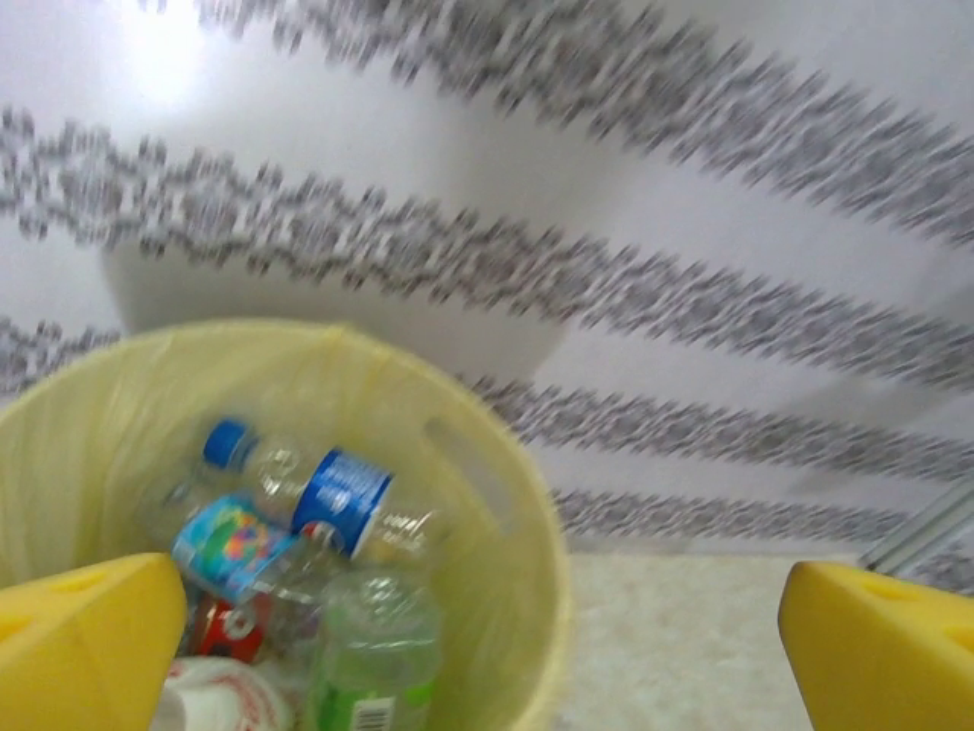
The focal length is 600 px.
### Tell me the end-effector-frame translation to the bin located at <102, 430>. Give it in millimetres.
left 200mm; down 94mm; forward 197mm

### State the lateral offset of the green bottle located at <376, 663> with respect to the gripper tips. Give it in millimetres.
left 47mm

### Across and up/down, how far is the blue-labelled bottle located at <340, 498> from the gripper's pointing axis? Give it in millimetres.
left 82mm; down 147mm

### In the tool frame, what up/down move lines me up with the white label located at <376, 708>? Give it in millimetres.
down 183mm

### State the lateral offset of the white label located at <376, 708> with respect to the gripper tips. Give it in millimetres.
left 47mm

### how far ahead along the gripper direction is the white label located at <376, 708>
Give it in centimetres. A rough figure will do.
10cm

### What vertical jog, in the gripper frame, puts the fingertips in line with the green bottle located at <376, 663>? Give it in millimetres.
down 165mm

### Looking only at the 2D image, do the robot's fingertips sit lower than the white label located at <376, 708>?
no

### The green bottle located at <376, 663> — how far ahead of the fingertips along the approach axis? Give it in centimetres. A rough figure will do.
11cm

